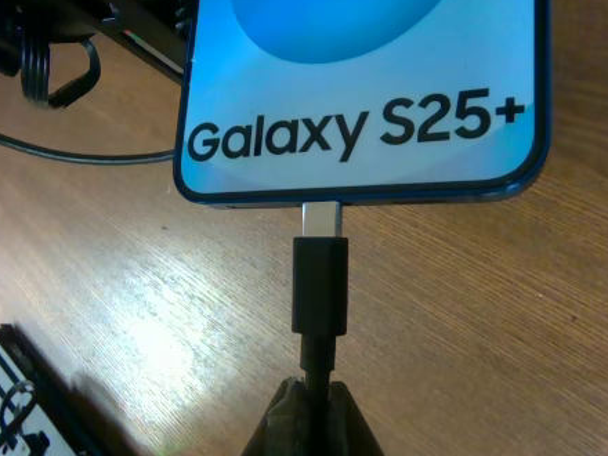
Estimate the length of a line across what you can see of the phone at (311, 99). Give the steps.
Real size ~ 7.6 cm
Opposite edges: (181, 99), (550, 99)
Apparent size = 550 - 181 = 369 px
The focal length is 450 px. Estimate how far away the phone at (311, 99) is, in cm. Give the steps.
Distance = focal length * real size / apparent size = 450 * 7.6 / 369 = 9.3 cm
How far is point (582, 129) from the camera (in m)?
0.224
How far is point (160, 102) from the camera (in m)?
0.371
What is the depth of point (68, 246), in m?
0.403
